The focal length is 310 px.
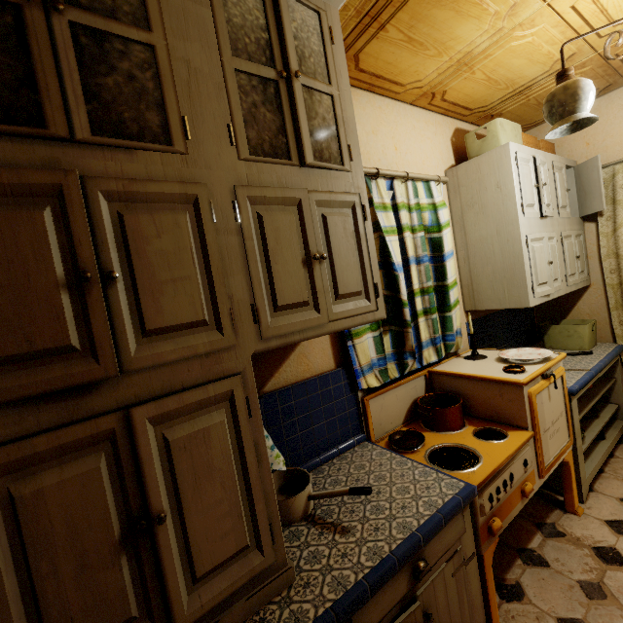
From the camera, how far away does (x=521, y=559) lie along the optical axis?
1785mm

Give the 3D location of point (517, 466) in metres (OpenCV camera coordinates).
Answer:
(1.03, 0.78, 1.56)

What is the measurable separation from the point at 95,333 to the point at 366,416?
4.80ft

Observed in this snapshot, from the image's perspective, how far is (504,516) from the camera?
1.50 metres

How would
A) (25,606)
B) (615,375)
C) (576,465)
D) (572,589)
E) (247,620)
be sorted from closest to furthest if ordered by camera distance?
(25,606)
(247,620)
(572,589)
(576,465)
(615,375)

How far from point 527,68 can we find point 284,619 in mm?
3127

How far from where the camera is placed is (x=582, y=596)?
5.06 ft

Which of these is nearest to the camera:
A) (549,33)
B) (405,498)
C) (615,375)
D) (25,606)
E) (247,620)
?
(25,606)

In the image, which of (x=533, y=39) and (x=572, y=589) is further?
(x=533, y=39)

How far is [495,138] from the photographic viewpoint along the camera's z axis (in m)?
2.24

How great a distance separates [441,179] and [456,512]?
2033mm

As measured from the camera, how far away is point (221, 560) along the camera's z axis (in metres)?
0.86

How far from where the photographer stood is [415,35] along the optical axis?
63.6 inches

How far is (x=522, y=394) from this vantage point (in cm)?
168

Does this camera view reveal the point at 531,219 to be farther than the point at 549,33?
Yes

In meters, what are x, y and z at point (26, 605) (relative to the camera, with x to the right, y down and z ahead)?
(-0.60, 0.62, 0.65)

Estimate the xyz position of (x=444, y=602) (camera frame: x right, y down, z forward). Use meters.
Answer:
(0.50, 1.09, 1.17)

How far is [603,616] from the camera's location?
144 centimetres

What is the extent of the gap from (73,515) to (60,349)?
368mm

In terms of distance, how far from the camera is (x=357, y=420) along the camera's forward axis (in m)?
1.80

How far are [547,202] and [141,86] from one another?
2643 millimetres

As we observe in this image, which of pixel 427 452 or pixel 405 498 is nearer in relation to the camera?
pixel 405 498

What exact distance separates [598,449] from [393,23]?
126 inches
